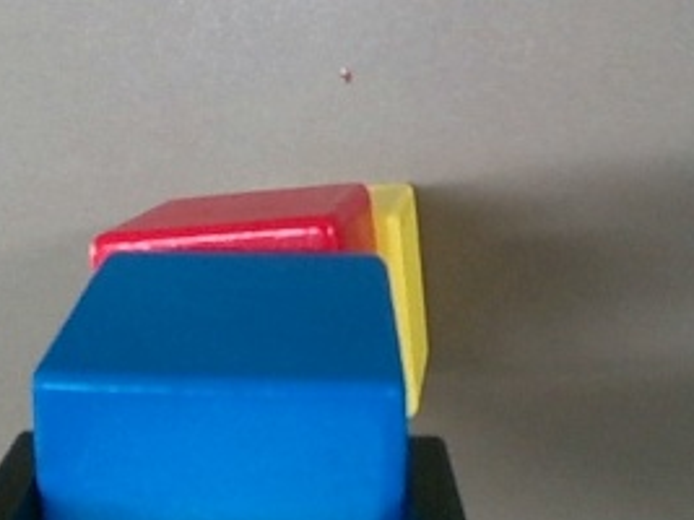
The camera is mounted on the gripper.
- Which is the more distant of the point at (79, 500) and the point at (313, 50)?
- the point at (313, 50)
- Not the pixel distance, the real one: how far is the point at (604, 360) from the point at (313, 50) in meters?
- 0.116 metres
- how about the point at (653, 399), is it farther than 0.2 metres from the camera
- yes
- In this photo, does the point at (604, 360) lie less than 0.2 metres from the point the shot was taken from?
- no
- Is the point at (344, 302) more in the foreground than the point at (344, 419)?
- no
